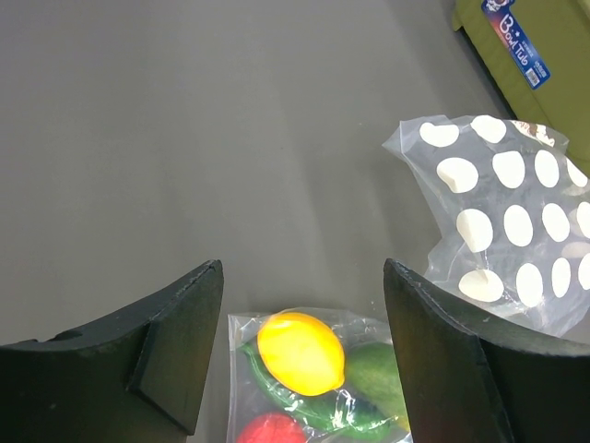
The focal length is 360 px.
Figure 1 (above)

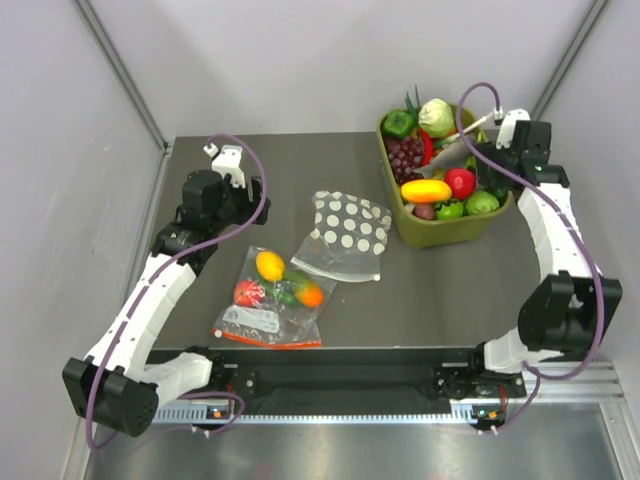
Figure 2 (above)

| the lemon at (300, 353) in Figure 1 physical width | 7.7 cm. |
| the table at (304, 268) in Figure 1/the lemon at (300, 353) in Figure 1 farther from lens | The table. |
